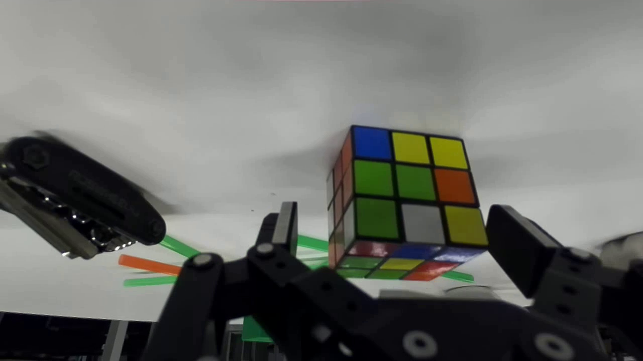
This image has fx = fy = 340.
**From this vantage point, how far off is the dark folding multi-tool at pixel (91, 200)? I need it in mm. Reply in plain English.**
Seen from the camera, the dark folding multi-tool at pixel (91, 200) lies at a depth of 166 mm.

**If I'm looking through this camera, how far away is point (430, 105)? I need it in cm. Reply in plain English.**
In this image, the depth of point (430, 105) is roughly 14.0 cm.

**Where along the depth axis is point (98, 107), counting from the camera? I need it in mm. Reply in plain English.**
The camera sees point (98, 107) at a depth of 139 mm.

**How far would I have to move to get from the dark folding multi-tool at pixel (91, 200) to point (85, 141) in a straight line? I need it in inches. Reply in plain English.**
Straight-line distance, the dark folding multi-tool at pixel (91, 200) to point (85, 141): 1.1 in.

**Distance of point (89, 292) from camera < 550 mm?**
Yes.

